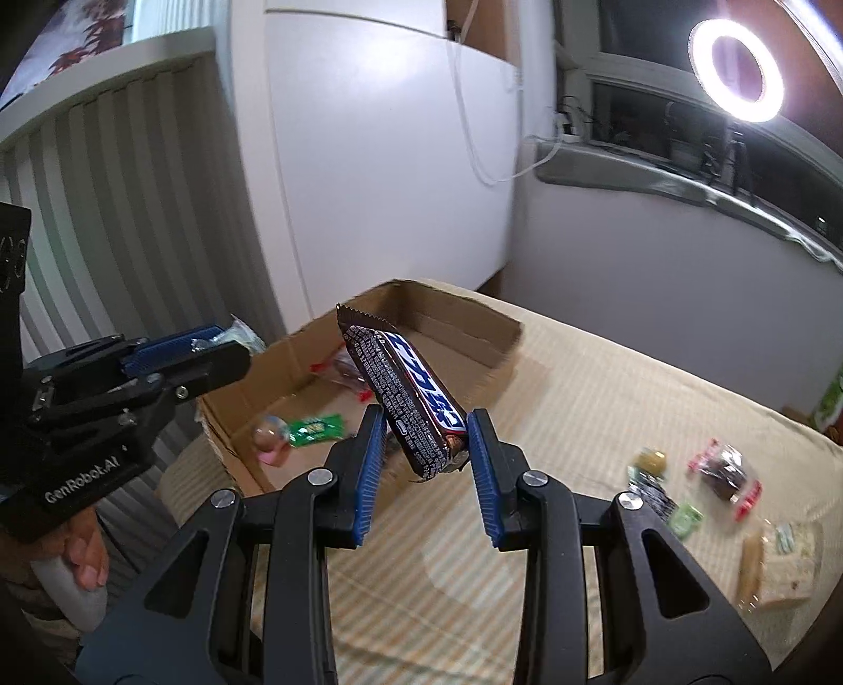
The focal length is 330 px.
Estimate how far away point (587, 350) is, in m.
0.338
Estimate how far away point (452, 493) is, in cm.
22.0
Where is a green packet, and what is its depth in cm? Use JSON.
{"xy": [314, 429], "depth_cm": 25.5}
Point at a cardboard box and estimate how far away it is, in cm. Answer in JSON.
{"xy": [467, 341], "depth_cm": 33.4}
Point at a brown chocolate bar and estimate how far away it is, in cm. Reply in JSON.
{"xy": [425, 419], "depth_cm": 10.5}
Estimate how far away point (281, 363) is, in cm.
28.4
